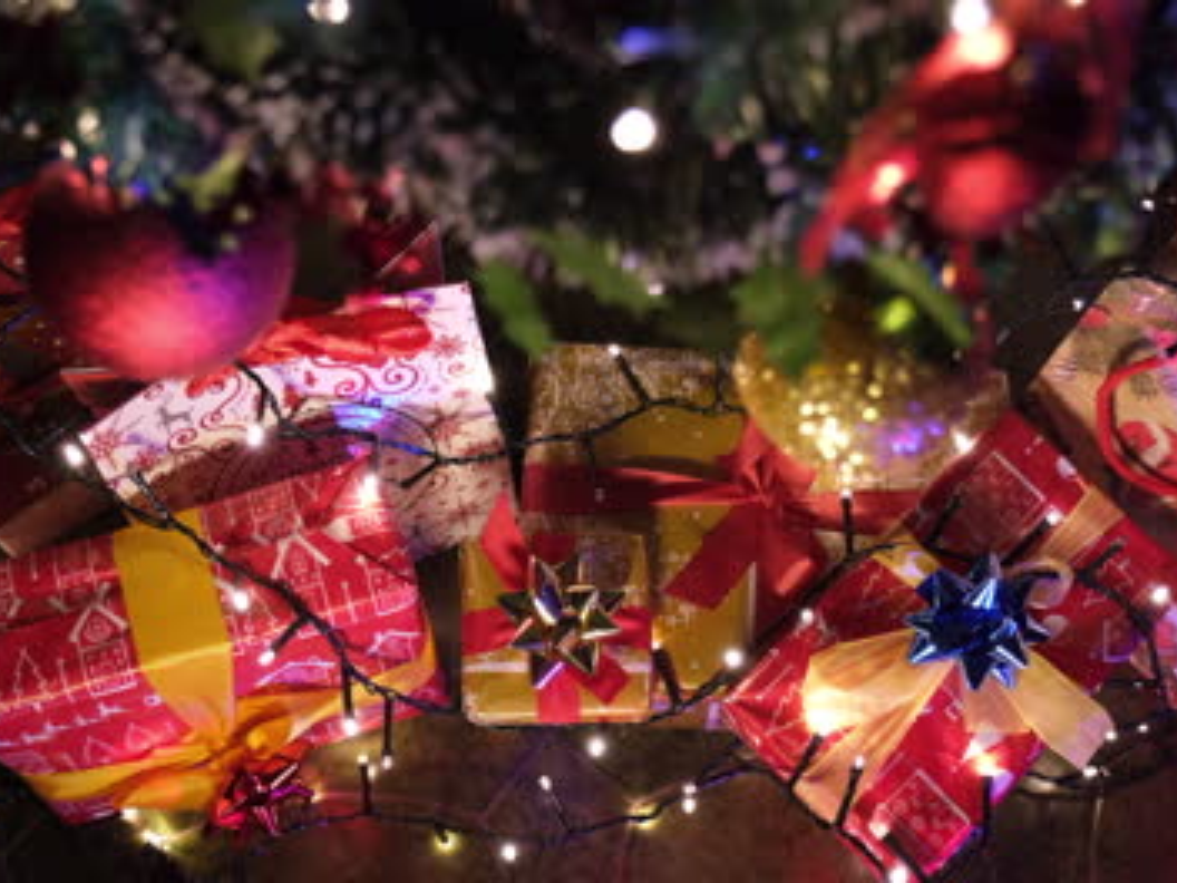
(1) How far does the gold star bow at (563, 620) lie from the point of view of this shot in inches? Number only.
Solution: 29.8
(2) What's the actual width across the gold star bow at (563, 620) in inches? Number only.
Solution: 2.4
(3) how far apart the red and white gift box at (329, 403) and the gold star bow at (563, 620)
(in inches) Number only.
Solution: 6.4
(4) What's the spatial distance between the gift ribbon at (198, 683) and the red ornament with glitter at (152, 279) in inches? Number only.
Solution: 11.1
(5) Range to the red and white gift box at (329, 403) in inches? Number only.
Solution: 30.4
